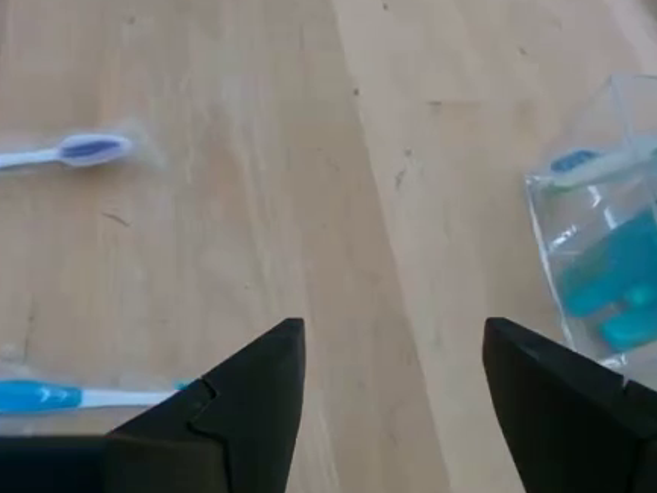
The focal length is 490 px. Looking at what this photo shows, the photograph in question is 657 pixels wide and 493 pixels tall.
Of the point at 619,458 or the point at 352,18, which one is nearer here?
the point at 619,458

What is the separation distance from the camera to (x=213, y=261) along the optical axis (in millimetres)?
231

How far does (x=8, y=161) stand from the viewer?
232 mm

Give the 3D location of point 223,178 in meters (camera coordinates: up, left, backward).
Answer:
(0.035, 0.053, -0.252)

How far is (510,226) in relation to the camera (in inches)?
10.76

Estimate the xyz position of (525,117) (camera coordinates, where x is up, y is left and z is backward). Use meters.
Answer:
(0.084, -0.129, -0.314)

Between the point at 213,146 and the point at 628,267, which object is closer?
the point at 628,267

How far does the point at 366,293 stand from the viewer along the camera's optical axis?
0.239 metres

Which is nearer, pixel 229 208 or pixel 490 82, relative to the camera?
pixel 229 208

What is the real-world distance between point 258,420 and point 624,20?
17.83 inches

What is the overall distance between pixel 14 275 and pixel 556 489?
220 millimetres

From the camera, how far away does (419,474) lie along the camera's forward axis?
0.678ft

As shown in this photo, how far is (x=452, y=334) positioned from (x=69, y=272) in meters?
0.179

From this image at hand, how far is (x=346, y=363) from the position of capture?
0.729ft

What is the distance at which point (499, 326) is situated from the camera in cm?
9.8

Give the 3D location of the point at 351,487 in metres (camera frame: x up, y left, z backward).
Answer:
(-0.100, -0.009, -0.200)

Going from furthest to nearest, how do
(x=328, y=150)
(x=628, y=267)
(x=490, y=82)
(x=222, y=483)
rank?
(x=490, y=82), (x=328, y=150), (x=628, y=267), (x=222, y=483)

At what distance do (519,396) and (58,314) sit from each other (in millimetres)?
192

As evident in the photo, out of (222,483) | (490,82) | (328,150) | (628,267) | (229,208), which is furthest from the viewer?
(490,82)

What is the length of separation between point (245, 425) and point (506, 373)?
0.173 ft

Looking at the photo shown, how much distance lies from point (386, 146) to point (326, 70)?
0.204 ft

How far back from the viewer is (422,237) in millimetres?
259

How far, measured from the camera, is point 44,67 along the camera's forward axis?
0.260 m
